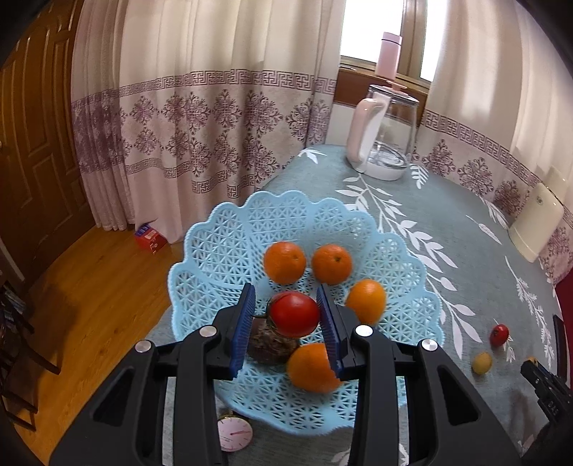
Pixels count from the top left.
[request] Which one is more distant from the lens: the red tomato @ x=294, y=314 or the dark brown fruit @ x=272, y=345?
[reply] the dark brown fruit
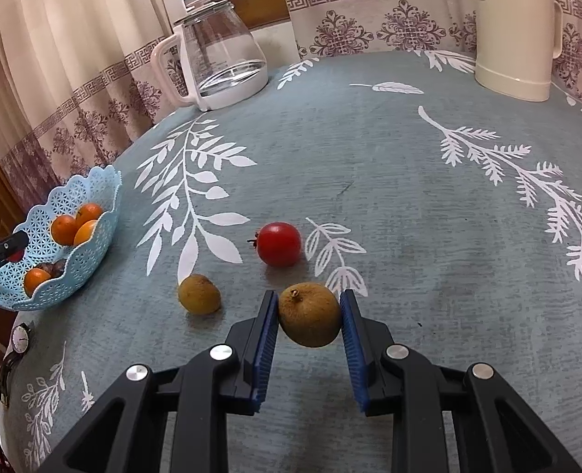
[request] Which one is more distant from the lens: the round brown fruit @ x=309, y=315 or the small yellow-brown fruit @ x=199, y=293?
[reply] the small yellow-brown fruit
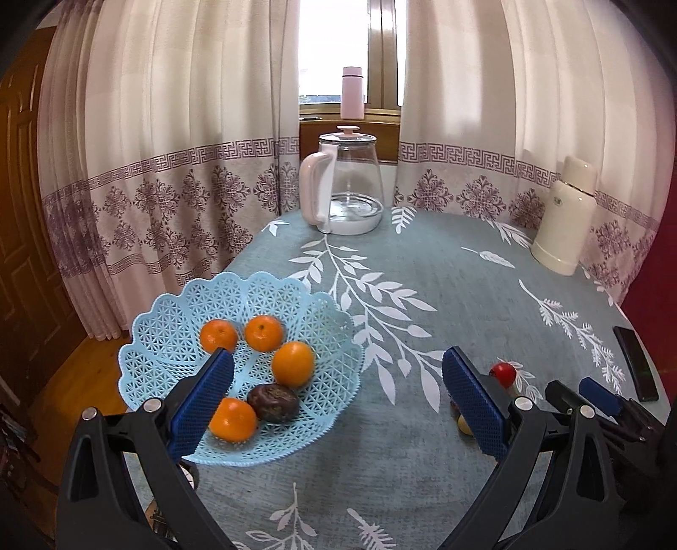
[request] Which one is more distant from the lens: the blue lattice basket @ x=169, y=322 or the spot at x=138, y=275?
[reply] the spot at x=138, y=275
